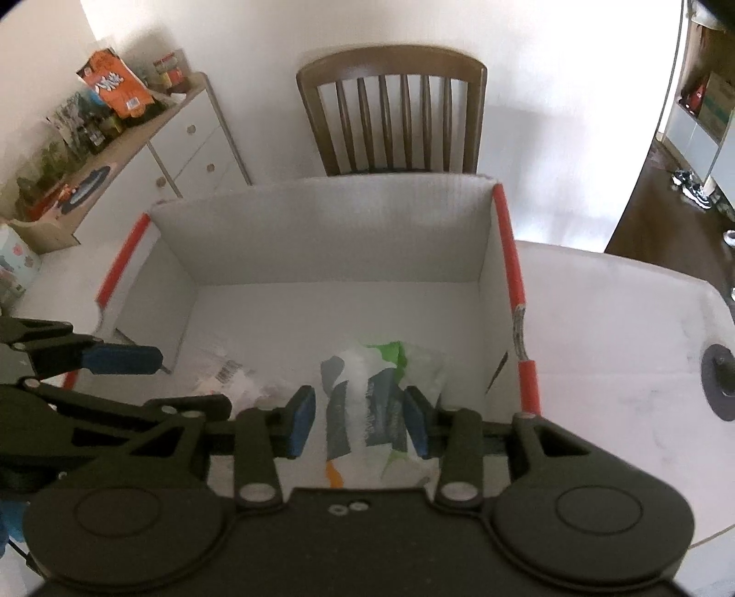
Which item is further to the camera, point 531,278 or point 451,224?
point 531,278

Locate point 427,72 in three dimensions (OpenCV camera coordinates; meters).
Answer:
(0.158, -0.569, 0.649)

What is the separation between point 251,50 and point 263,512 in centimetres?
99.3

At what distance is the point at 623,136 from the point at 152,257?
1.12 m

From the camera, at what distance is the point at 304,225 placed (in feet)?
0.81

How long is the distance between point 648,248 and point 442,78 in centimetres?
133.7

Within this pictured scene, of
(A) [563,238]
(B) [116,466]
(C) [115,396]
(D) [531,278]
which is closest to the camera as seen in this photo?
(B) [116,466]

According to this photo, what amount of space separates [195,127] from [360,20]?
0.51m

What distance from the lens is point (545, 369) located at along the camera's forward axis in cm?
23.6

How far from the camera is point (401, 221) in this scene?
0.23 m

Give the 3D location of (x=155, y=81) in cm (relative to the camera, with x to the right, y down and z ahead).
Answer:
(-56.3, -63.9, 64.7)

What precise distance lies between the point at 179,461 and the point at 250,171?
3.826 feet

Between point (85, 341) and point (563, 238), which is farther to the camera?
point (563, 238)

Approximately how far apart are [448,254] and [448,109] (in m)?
0.68

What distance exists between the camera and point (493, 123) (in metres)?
0.78

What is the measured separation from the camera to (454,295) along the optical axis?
279 mm

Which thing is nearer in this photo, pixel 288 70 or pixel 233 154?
pixel 288 70

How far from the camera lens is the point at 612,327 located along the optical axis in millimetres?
242

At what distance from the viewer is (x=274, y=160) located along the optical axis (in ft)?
3.29

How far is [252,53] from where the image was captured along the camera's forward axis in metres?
0.68

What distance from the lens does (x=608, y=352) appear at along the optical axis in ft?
0.76

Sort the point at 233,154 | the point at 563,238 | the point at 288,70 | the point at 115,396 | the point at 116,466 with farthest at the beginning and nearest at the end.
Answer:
the point at 563,238
the point at 233,154
the point at 288,70
the point at 115,396
the point at 116,466

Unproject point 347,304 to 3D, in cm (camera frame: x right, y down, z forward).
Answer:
(-1.2, -0.8, 29.3)
